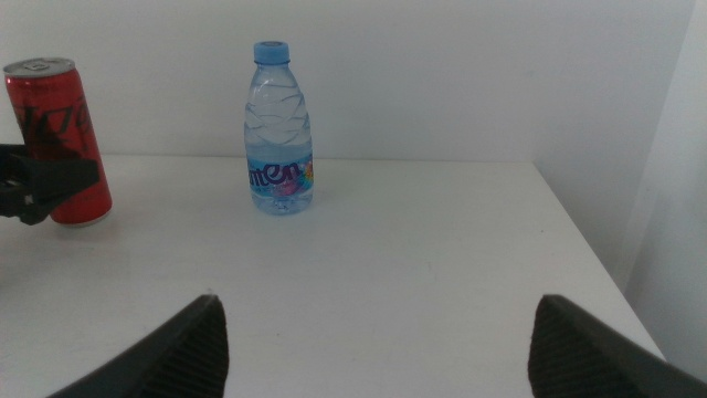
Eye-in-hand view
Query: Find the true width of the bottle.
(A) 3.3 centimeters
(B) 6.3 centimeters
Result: (B)
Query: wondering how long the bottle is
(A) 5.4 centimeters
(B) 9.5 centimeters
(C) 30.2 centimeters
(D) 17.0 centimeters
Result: (D)
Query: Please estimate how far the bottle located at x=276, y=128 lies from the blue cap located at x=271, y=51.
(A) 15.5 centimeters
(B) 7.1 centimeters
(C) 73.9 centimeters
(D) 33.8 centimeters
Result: (B)
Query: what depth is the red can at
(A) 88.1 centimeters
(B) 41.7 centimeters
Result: (B)
